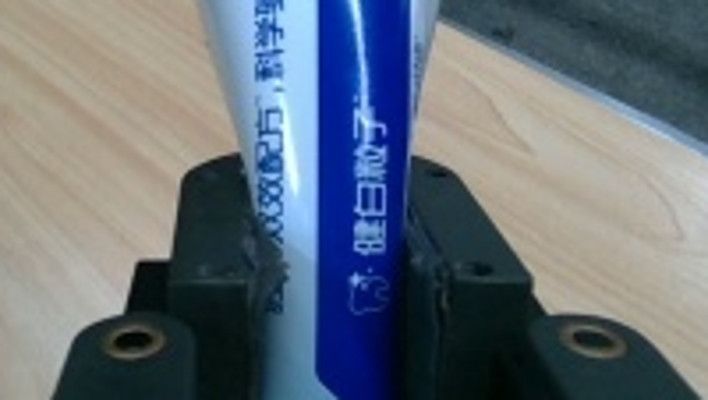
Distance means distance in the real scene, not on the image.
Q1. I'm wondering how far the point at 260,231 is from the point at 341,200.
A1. That's roughly 1.0 cm.

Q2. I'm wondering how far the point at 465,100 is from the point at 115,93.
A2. That's roughly 17.3 cm.

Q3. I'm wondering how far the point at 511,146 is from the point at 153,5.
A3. That's roughly 20.6 cm.

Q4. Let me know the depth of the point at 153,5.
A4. Around 41.4 cm.

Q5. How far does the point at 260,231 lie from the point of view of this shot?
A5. 8.6 cm from the camera.

